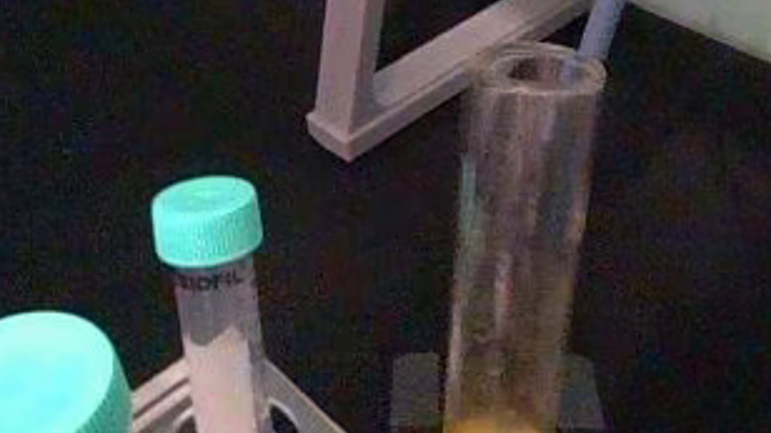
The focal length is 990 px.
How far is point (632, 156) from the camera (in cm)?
39.7
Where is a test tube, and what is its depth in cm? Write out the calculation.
Pixel: (494, 366)
Edge pixels: (454, 307), (566, 322)
Size in pixels = sqrt((566 - 454)**2 + (322 - 307)**2) = 113 px
Actual size ~ 1.5 cm
Depth = focal length * actual size / size in pixels = 990 * 1.5 / 113 = 13.1 cm
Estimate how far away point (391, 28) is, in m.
0.48
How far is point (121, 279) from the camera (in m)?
0.34
